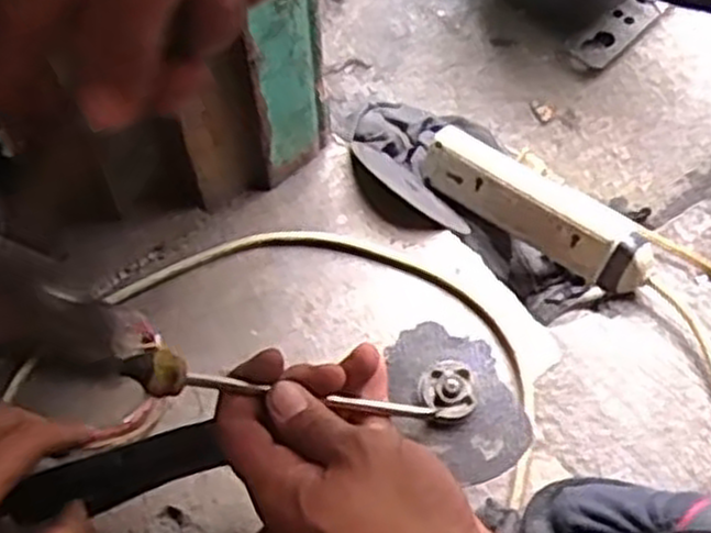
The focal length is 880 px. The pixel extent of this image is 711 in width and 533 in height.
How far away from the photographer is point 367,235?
0.59 m

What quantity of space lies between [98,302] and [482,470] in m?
0.27

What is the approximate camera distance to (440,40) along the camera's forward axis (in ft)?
2.60

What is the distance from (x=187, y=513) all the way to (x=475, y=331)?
0.21 m

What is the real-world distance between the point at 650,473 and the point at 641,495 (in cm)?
5.8

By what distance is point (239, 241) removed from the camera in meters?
0.58

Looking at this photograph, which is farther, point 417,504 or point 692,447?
point 692,447

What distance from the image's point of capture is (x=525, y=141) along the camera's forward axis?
74.2 cm

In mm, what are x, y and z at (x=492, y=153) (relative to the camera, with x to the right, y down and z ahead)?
(100, -83, 646)

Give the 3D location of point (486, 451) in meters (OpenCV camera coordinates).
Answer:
(0.064, 0.091, 0.434)

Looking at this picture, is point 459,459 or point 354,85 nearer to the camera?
point 459,459

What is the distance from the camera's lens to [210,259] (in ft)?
1.91

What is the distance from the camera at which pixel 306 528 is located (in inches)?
13.53

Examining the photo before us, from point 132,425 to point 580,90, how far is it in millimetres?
477

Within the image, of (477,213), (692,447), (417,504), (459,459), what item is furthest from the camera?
(477,213)

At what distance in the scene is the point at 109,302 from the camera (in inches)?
21.95

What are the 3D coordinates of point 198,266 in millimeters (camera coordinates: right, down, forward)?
(-104, 0, 578)

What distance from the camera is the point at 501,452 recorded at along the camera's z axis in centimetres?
43.4

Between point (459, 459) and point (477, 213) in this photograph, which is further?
point (477, 213)

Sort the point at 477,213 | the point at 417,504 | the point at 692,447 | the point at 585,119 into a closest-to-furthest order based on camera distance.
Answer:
the point at 417,504
the point at 692,447
the point at 477,213
the point at 585,119

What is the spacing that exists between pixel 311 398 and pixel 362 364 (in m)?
0.03

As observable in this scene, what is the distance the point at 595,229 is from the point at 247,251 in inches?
9.25

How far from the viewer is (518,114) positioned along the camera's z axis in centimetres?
75.1
